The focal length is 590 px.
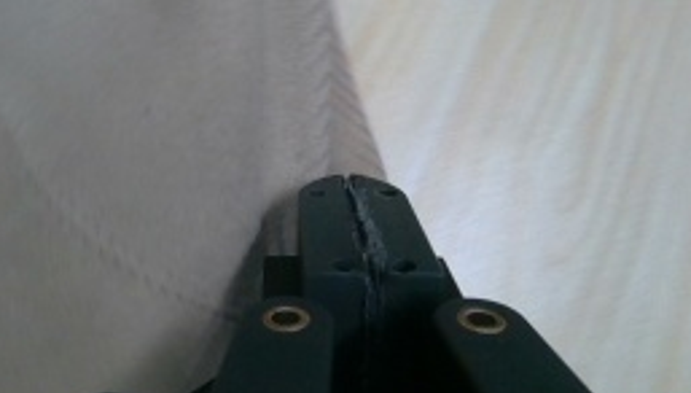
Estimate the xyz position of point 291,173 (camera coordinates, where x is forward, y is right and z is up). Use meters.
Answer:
(0.110, -0.010, 0.004)

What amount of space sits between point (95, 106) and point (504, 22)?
10.9cm

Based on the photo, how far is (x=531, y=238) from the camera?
14.3cm

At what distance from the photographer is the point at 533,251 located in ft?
0.47

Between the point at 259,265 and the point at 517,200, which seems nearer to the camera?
the point at 259,265

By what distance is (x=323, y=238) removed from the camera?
3.43 inches

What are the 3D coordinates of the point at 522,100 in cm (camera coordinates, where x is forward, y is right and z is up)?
(15.6, 4.6, 2.5)

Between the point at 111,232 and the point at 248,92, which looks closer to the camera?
the point at 111,232

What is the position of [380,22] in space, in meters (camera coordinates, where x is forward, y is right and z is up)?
(0.150, 0.009, 0.044)

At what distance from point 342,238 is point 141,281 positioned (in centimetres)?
3.3

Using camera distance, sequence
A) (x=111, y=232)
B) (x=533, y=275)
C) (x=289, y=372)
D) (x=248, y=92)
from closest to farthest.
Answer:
(x=289, y=372)
(x=111, y=232)
(x=248, y=92)
(x=533, y=275)

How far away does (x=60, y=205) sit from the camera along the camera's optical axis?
90 mm

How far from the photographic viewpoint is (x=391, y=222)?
3.61 inches

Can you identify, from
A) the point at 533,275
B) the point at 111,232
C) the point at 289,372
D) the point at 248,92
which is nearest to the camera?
the point at 289,372

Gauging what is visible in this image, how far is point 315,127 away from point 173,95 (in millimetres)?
29

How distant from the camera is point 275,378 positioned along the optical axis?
6.1 centimetres

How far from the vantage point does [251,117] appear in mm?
112

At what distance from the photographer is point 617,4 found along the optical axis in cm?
18.0

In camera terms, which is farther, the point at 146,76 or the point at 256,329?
the point at 146,76

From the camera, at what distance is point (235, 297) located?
0.311ft

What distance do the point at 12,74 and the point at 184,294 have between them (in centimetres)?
6.3

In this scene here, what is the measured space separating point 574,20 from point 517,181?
0.190 feet
